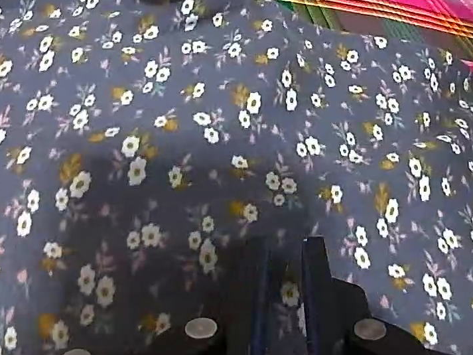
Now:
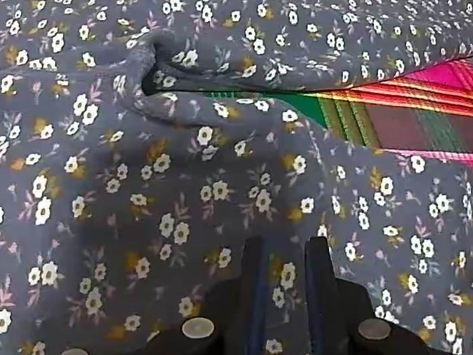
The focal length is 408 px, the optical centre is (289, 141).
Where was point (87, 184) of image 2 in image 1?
[87, 42]
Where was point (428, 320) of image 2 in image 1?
[391, 158]
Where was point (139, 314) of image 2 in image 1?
[119, 126]
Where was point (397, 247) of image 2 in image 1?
[360, 103]
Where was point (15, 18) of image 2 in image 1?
out of view
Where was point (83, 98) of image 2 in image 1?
out of view
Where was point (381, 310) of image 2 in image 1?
[345, 148]
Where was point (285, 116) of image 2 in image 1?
out of view
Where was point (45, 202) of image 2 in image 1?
[49, 54]
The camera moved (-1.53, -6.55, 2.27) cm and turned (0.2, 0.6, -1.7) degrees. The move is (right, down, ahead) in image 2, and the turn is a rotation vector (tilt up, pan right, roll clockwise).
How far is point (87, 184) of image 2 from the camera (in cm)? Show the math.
In image 1: (87, 42)
Lens distortion: too large to triangulate
Estimated depth ≈ 14.6 cm
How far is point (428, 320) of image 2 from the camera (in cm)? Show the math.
In image 1: (391, 158)
Lens distortion: too large to triangulate
Estimated depth ≈ 15.1 cm
